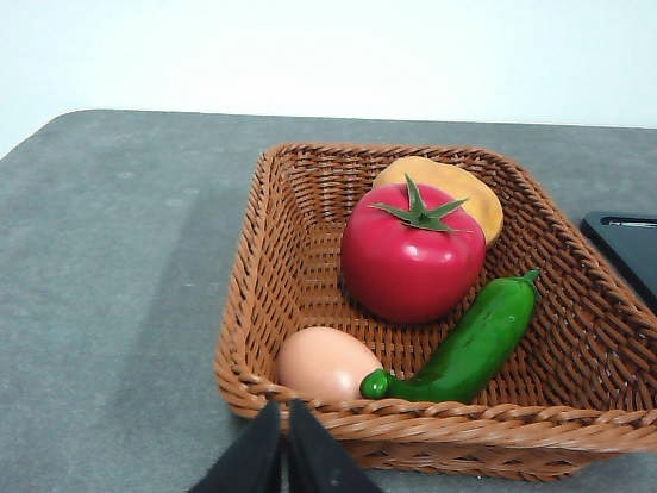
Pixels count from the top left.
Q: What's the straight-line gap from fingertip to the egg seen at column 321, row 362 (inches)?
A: 4.8 in.
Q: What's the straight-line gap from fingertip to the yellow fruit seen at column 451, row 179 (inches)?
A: 11.4 in.
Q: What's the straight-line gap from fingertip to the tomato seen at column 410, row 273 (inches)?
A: 7.1 in.
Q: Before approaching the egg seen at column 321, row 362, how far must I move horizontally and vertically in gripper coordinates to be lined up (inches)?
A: 0.6 in to the right; 1.9 in down.
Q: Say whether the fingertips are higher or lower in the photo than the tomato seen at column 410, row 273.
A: Lower.
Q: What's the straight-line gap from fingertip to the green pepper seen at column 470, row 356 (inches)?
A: 6.8 in.
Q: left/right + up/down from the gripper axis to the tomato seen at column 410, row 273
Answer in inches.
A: 2.6 in to the right; 0.9 in down.
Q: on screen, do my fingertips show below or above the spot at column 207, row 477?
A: Above.
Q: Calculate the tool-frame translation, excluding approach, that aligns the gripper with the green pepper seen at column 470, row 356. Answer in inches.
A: 3.6 in to the right; 2.2 in down.
